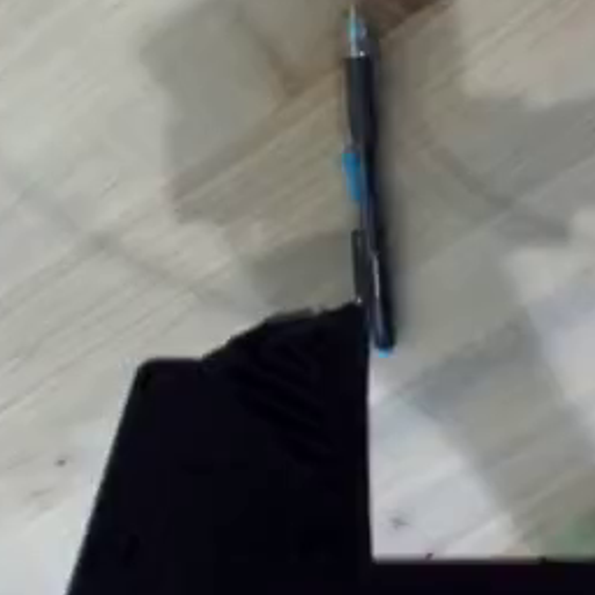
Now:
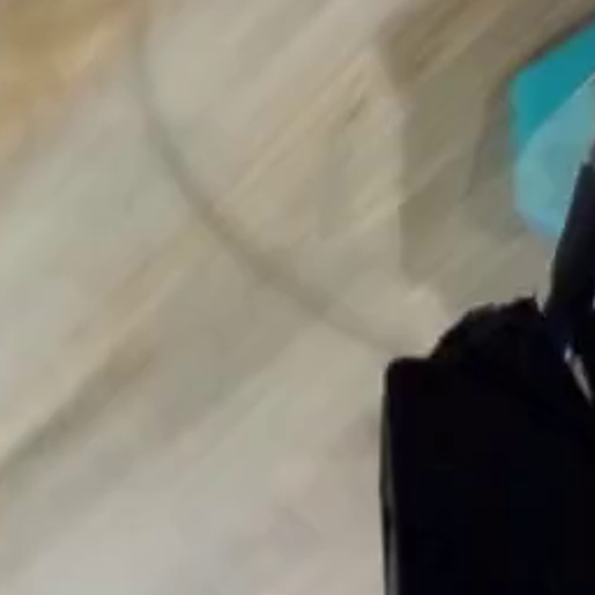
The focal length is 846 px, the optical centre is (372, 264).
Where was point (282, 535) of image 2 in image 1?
[108, 159]
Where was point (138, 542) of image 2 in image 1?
out of view
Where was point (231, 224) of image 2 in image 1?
out of view
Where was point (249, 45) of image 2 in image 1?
out of view
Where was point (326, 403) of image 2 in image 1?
out of view
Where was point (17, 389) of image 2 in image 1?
out of view
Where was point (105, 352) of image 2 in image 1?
out of view
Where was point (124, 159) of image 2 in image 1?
out of view
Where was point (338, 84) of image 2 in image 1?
out of view
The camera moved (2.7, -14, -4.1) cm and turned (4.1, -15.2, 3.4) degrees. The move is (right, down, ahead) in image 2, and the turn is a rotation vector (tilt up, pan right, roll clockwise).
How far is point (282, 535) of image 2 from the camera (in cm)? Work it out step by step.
Same point in image 1: (108, 159)
Lens distortion: small
Corrected for the turn = (108, 159) rotated by (-4.1, 15.2, -3.4) degrees = (338, 232)
Disparity in y = 232 − 535 = -303 px
Pixels from centre = 232 − 264 = -32 px
Depth = (focal length × move down − pixels from centre × move ahead) ÷ disparity = (846 × (-14) − (-32) × (-4.1)) ÷ (-303) = (-11844 − 131.2) ÷ (-303) = -11975.2 ÷ (-303) = 39.5 cm
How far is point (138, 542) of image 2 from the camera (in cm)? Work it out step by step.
Same point in image 1: out of view, so can't triangulate
Depth by eye ≈ 40.6 cm
